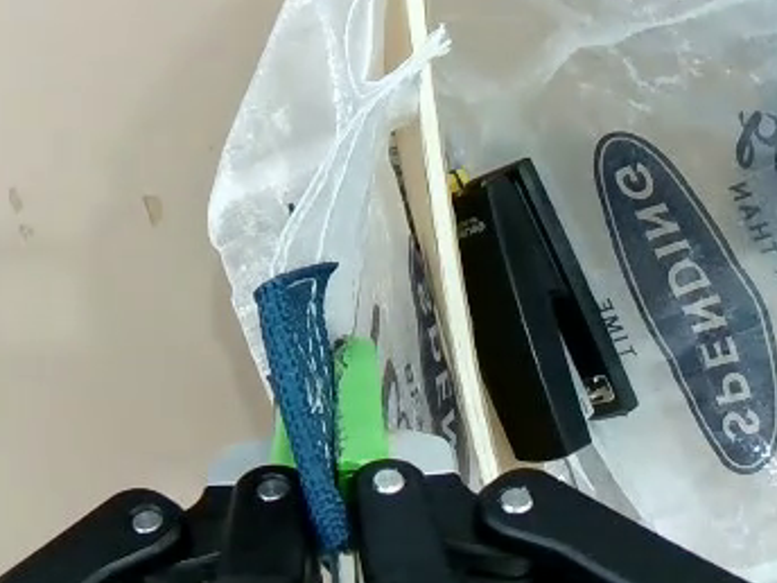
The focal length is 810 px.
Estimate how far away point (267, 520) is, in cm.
10.4
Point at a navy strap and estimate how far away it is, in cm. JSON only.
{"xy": [292, 299], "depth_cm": 12.3}
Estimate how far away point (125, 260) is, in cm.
32.8
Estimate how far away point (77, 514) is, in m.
0.309
